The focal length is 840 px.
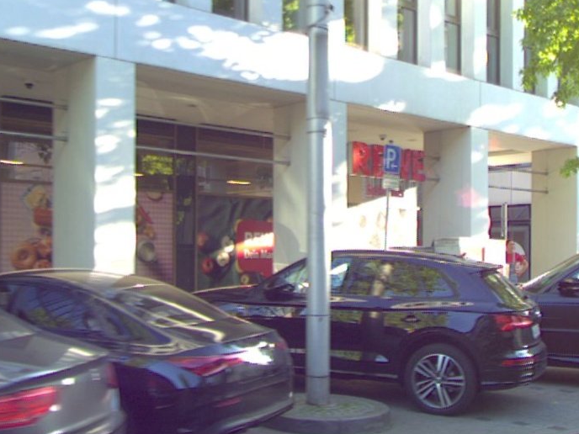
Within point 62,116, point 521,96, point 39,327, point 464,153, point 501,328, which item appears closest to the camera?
point 39,327

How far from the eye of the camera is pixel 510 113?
16.5 m

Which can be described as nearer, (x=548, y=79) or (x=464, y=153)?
(x=464, y=153)

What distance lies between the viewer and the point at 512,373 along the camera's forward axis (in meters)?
8.66

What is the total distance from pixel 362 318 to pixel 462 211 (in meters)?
6.98

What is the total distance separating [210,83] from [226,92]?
0.68m

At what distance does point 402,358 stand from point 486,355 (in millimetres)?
887

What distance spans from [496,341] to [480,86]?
802 cm

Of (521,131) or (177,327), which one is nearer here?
(177,327)

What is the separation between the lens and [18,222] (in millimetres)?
13088

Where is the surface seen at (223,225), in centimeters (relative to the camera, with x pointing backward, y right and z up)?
(-1611, -129, -17)

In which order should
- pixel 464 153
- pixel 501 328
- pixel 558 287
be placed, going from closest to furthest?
pixel 501 328
pixel 558 287
pixel 464 153

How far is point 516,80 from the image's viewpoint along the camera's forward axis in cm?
1664

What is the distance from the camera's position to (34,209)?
13262 mm

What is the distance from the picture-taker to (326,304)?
328 inches

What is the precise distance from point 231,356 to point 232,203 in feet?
33.8

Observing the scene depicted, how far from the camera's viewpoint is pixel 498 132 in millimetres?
17115

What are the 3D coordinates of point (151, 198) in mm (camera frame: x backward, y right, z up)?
(-14962, -2498, 332)

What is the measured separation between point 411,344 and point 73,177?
4.53 m

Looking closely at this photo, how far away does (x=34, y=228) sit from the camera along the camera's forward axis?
522 inches

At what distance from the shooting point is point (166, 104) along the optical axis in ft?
46.3

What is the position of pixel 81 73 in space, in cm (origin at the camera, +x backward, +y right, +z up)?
(-1014, -256, 170)
